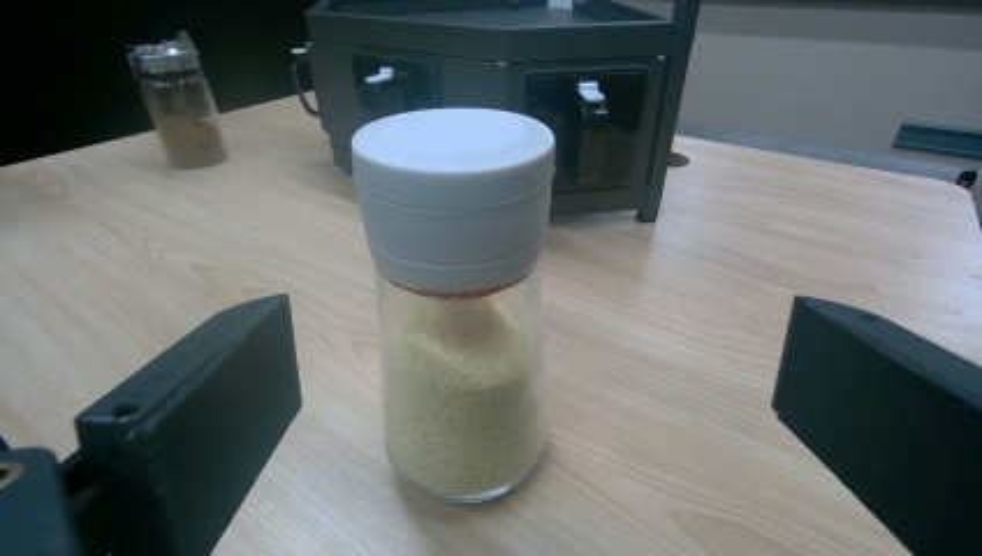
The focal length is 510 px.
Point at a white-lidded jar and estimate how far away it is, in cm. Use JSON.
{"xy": [452, 163], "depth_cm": 15.4}
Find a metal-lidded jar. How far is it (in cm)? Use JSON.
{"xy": [165, 63], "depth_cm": 56.3}
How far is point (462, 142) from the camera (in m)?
0.166
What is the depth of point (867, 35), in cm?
144.2
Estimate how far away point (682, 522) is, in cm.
22.1
